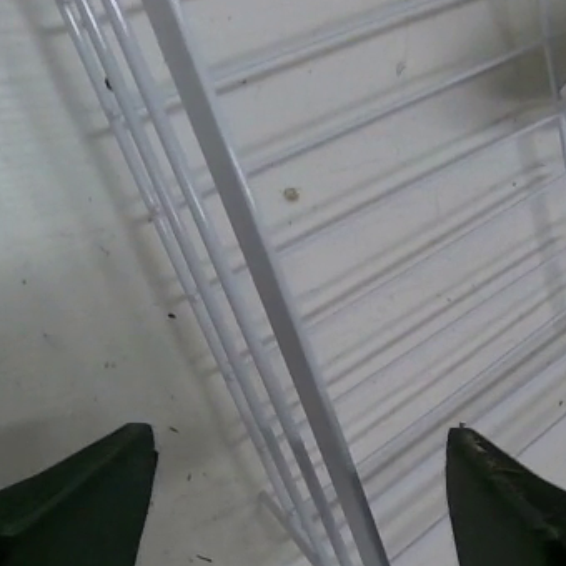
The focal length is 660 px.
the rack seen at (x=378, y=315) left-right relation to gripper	right
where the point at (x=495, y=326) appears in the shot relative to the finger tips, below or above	above
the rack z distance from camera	28 centimeters
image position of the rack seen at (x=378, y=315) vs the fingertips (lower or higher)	higher
